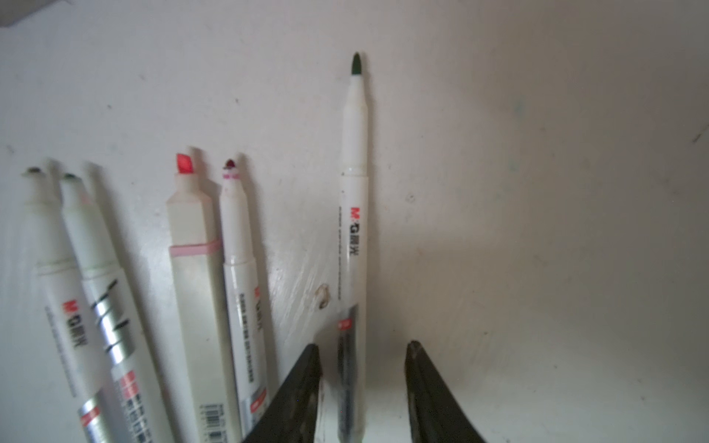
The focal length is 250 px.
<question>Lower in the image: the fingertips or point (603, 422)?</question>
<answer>Point (603, 422).</answer>
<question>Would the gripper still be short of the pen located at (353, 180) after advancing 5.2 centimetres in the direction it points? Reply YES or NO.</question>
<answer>NO.</answer>
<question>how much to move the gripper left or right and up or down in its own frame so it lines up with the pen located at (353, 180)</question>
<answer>Left 0.3 centimetres / up 6.0 centimetres.</answer>
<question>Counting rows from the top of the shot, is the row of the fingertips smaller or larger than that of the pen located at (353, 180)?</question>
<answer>Larger.</answer>
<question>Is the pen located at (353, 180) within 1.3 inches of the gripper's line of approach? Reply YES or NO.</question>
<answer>NO.</answer>
